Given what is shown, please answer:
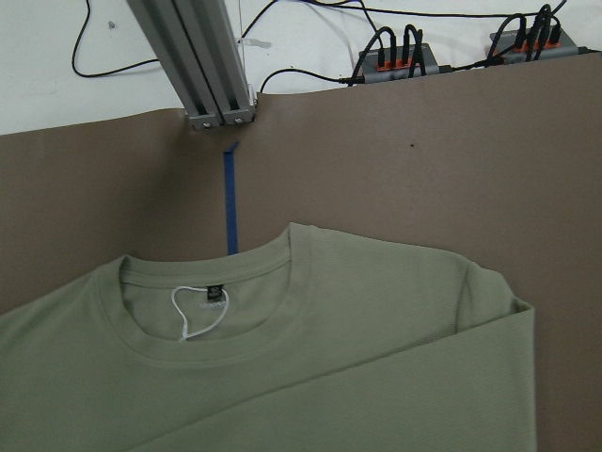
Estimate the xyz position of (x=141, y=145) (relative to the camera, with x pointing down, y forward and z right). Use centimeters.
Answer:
(-8.3, 45.5, -16.8)

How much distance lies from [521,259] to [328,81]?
0.336 m

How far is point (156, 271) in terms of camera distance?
41.2cm

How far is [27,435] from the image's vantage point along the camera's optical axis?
37.2cm

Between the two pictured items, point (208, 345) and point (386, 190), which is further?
point (386, 190)

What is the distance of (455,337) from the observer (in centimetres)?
37.0

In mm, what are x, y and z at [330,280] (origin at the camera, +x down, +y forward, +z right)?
(51, 396, 26)

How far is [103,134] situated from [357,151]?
0.883ft

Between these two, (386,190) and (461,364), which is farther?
(386,190)

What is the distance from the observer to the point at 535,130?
1.412 ft

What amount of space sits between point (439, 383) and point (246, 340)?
0.550 feet

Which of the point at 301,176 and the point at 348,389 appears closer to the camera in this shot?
the point at 348,389

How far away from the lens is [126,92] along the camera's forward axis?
60.4 cm

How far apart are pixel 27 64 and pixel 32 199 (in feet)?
1.006

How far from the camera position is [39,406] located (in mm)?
379

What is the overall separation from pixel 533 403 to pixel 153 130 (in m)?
0.436

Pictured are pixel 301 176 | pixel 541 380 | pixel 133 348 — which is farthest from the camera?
pixel 301 176

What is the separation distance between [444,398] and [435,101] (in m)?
0.286

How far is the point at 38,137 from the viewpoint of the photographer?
1.535 ft

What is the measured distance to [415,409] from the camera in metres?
0.357

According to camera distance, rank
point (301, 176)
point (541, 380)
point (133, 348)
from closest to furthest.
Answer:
point (541, 380), point (133, 348), point (301, 176)

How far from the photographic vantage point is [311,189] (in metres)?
0.427

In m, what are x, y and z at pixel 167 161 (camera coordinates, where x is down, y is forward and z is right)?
(-0.065, 0.448, -0.138)
